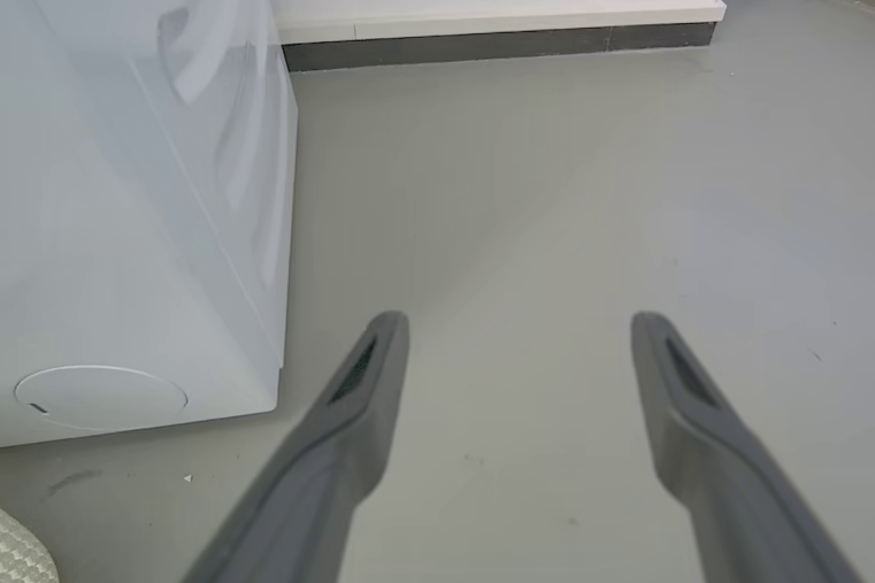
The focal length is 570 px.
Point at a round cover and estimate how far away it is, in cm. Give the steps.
Position in the image: (100, 396)
Opposite edges: (25, 406), (182, 390)
Span in pixels = sqrt((182 - 25)**2 + (406 - 390)**2) = 158 px
Real span ~ 11.4 cm
Distance = focal length * real span / span in pixels = 570 * 11.4 / 158 = 41.1 cm
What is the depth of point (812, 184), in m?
0.75
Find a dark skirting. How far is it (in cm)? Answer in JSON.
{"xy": [491, 44], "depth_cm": 87.6}
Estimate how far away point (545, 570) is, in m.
0.46
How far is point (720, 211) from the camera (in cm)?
71.7
